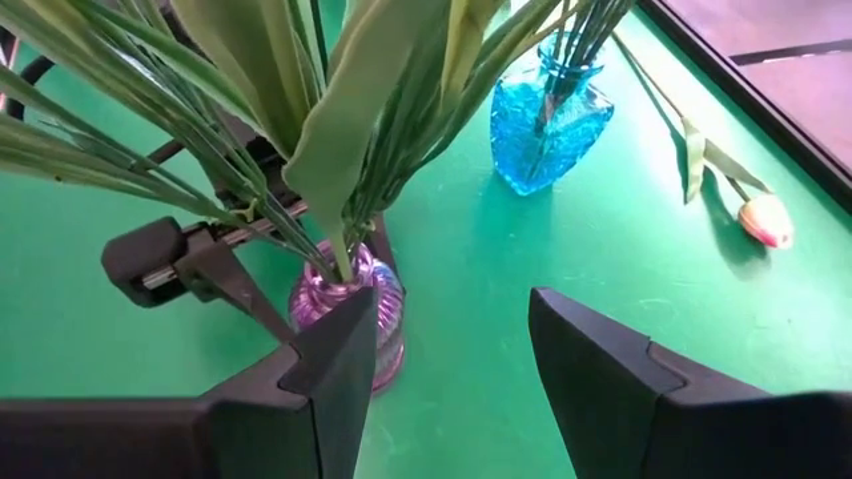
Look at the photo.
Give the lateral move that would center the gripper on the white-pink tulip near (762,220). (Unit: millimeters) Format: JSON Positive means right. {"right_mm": 268}
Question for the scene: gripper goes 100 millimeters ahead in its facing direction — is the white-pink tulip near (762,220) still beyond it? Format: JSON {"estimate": true}
